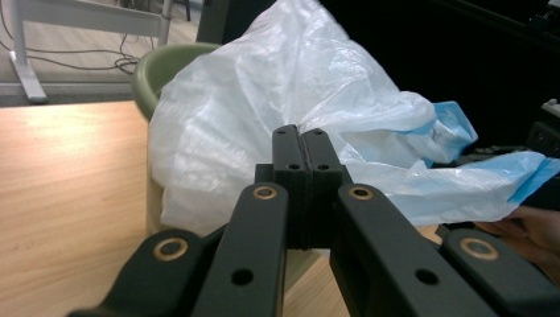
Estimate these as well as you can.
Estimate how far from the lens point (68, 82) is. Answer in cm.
155.0 cm.
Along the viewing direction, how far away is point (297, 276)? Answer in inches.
10.1 in.
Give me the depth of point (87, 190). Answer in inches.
12.9 in.
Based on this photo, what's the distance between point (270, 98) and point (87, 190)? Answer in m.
0.292 m.
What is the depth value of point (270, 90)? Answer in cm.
14.7 cm.
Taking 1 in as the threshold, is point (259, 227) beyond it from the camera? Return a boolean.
True
